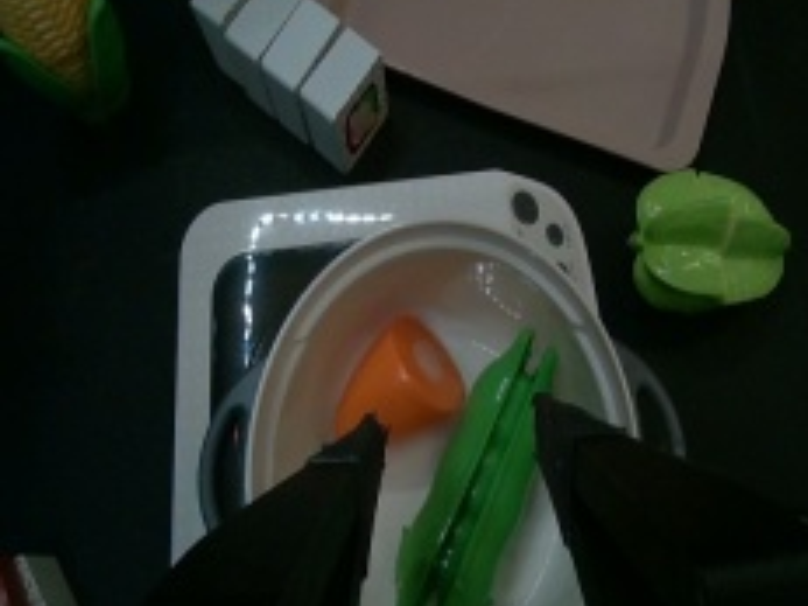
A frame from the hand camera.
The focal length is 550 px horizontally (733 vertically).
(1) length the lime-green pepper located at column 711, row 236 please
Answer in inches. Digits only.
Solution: 2.7
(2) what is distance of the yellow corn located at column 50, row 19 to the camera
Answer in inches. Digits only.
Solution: 9.0
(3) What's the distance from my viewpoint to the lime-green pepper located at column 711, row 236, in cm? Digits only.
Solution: 23.2
